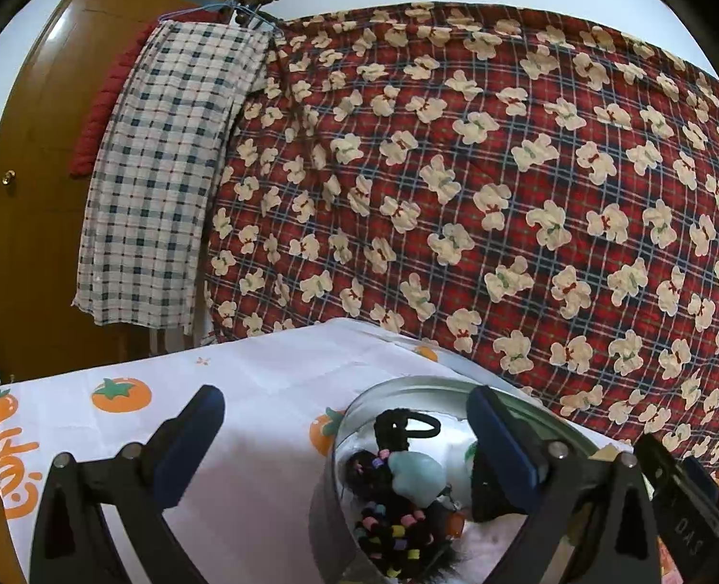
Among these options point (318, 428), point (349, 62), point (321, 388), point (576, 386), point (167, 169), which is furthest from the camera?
point (167, 169)

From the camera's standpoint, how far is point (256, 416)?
9.63 inches

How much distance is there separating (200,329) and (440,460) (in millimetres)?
829

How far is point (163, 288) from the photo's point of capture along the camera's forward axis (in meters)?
0.708

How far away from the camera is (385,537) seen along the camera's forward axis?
11.2 cm

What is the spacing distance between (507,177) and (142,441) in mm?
547

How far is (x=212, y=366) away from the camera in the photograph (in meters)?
0.296

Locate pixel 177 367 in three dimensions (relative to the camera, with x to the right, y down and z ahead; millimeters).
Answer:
(-201, 83, 272)

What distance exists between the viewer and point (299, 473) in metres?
0.193

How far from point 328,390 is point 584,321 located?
0.386 m

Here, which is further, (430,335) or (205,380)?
(430,335)

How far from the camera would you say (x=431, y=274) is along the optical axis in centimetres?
48.1

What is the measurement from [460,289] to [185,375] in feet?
1.342

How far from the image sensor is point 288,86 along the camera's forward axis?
61.9 cm

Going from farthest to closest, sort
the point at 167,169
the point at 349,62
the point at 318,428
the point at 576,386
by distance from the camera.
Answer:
the point at 167,169
the point at 349,62
the point at 576,386
the point at 318,428

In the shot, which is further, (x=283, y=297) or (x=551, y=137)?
(x=283, y=297)

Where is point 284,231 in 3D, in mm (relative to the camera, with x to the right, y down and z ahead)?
(-180, -146, 680)

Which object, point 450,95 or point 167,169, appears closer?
point 450,95

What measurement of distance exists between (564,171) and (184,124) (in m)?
0.877

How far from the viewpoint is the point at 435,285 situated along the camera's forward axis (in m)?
0.479

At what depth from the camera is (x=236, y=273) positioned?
0.733 metres

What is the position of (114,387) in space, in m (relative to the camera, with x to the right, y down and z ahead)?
(-0.236, 0.089, 0.197)

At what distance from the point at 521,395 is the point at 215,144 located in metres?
0.921
